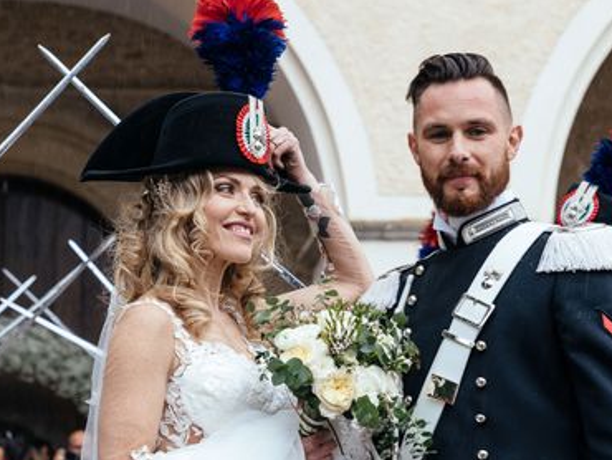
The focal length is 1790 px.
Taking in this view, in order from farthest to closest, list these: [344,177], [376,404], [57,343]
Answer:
[57,343] → [344,177] → [376,404]

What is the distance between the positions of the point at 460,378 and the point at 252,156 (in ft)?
1.99

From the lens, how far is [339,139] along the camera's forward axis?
928 centimetres

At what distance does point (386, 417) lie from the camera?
3.14 m

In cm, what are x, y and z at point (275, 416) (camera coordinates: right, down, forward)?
(-6, 35, 334)

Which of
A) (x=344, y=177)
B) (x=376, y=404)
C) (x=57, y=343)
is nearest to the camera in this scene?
(x=376, y=404)

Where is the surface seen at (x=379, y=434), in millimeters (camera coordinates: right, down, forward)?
(132, 365, 3200)

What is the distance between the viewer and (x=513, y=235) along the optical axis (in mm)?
3308

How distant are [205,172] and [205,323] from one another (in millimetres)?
294

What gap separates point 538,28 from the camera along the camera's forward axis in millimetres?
9504

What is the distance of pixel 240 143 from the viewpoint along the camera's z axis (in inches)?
136

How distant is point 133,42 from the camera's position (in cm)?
1207

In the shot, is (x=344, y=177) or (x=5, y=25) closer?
(x=344, y=177)

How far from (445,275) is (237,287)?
0.46m

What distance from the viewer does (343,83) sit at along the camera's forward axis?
9352 millimetres

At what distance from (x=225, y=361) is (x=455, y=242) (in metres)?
0.49

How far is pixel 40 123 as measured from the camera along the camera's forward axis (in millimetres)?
11823

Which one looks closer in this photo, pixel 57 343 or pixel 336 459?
pixel 336 459

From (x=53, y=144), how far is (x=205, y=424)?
8.84m

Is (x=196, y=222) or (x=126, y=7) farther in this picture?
(x=126, y=7)

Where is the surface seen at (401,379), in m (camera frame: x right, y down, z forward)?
(0.17, 0.27, 3.25)

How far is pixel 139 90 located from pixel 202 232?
28.7 ft

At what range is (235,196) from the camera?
11.3 ft
